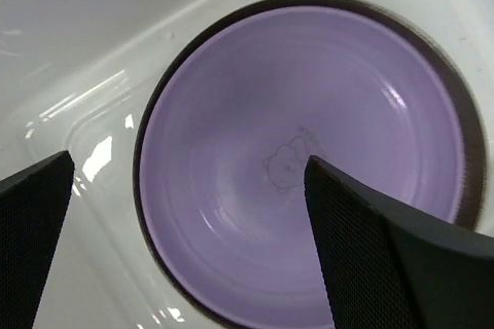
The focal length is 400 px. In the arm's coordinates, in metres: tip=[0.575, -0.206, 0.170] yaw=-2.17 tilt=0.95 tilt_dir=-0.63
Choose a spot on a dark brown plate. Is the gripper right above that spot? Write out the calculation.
Dark brown plate: at (473, 173)
Where the gripper would land: (185, 152)
Gap right in the image ≈ 0.176 m
Gap up in the image ≈ -0.011 m
Image right, in the arm's axes = (cos(yaw), sin(yaw)) = (cos(-2.17), sin(-2.17)) = (-0.564, -0.826)
Image up, in the arm's axes = (-sin(yaw), cos(yaw)) = (0.826, -0.564)
Move = gap right × image right + gap up × image up = 0.176 × (-0.564, -0.826) + (-0.011) × (0.826, -0.564) = (-0.108, -0.139) m
Goal = tip + move = (0.575, -0.206) + (-0.108, -0.139) = (0.467, -0.345) m
Length of the move = √((-0.108)² + (-0.139)²) = 0.176 m
Lined up (within 0.02 m)? 0.176 ≥ 0.02, so no
